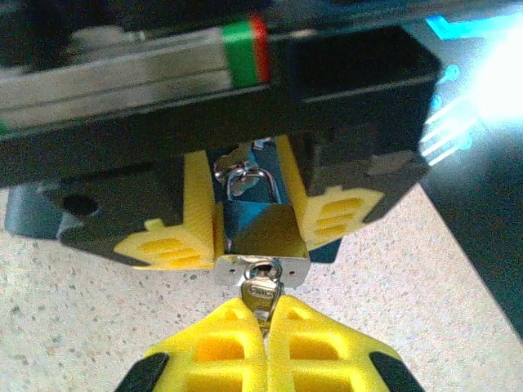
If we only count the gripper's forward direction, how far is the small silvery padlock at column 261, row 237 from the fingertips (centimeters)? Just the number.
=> 1.7
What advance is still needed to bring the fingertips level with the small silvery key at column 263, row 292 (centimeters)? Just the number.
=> 0.9
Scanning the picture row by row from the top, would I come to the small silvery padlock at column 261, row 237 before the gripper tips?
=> yes
